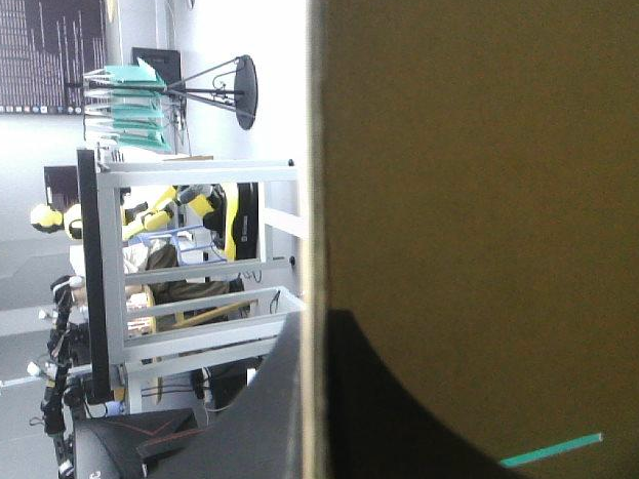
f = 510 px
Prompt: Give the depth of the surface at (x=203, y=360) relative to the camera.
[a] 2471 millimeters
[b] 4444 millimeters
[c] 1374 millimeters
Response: a

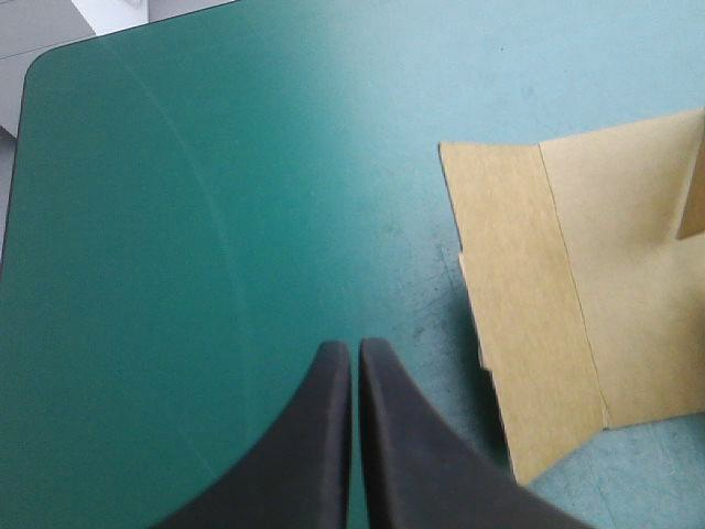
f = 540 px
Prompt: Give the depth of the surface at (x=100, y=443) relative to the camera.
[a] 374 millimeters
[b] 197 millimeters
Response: a

